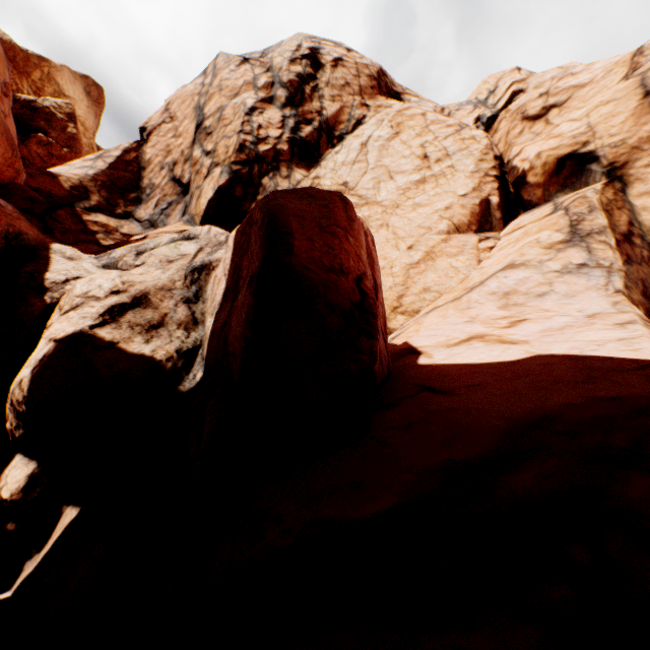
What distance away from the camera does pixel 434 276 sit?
11.6 m

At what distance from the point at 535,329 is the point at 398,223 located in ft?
31.4

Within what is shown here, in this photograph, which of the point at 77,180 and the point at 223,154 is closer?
the point at 223,154

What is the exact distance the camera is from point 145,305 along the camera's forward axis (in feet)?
20.4

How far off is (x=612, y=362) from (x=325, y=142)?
1944 centimetres

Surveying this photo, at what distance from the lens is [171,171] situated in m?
21.1

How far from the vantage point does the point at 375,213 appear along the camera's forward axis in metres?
15.7

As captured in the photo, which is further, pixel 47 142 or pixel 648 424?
pixel 47 142

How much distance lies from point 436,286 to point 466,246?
2.70 m

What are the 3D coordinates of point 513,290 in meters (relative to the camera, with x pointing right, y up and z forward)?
(5.07, 0.92, 8.75)

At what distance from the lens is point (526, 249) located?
32.0 feet

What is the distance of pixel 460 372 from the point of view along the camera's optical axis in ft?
16.2

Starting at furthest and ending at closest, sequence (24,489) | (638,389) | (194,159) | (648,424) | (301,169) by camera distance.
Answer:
(194,159) > (301,169) > (24,489) > (638,389) > (648,424)

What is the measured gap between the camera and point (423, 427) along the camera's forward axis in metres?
3.80

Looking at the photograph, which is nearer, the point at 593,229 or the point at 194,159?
the point at 593,229

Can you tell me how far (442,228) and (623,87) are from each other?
9.08 metres

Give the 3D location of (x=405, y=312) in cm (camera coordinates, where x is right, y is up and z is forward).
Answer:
(273, 43, 1098)

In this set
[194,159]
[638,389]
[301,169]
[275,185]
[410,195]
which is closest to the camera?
[638,389]

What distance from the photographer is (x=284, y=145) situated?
1798 centimetres

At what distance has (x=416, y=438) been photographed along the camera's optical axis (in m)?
3.62

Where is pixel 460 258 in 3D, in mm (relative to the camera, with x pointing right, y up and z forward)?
(5045, 2475, 12094)

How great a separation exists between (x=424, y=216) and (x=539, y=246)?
545 cm

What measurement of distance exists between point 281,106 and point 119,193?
1175 centimetres
